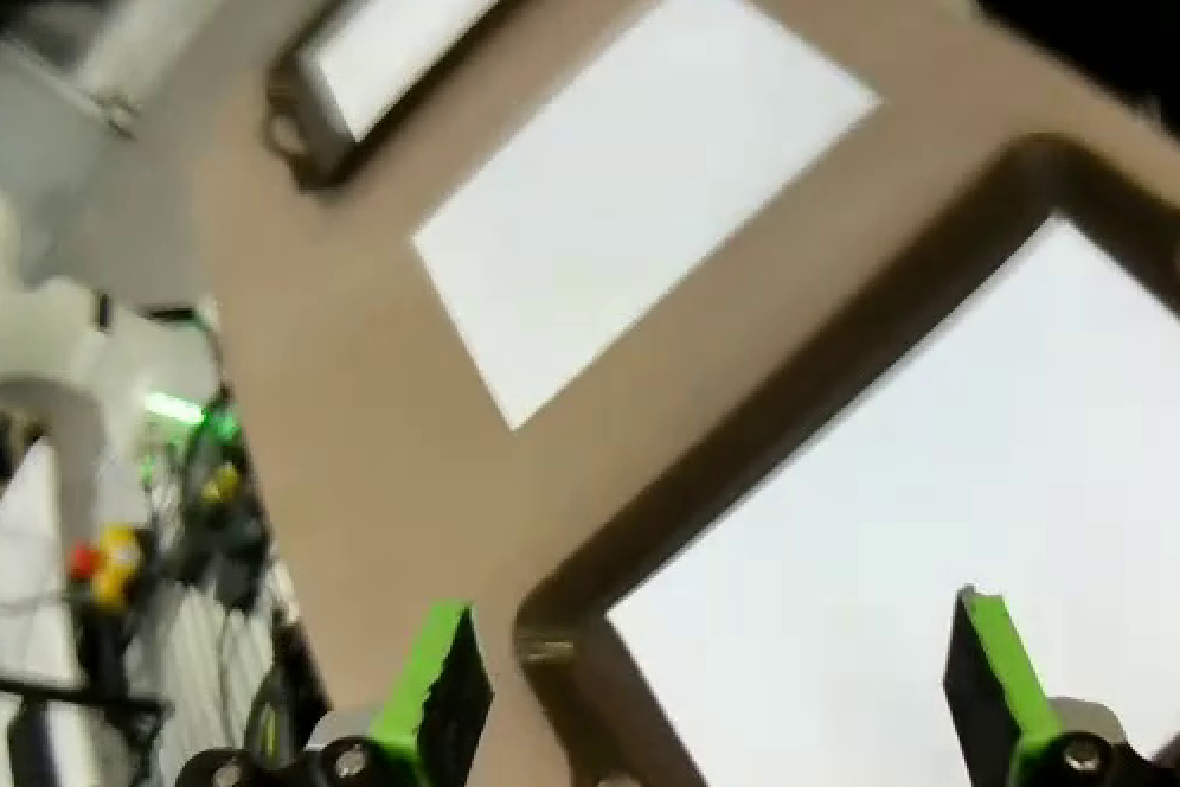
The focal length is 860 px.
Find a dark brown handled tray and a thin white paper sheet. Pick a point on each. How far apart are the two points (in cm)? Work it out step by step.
Dark brown handled tray: pixel (607, 721), depth ~ 40.6 cm
Thin white paper sheet: pixel (709, 105), depth ~ 53.8 cm
Difference across the image ~ 35.1 cm
Depth difference = 53.8 - 40.6 = 13.2 cm
Straight-line distance = sqrt(difference across the image**2 + depth difference**2) = sqrt(35.1**2 + 13.2**2) = 37.5 cm
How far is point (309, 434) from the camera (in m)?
0.60
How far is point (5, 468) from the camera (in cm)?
265.4
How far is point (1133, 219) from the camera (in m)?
0.37
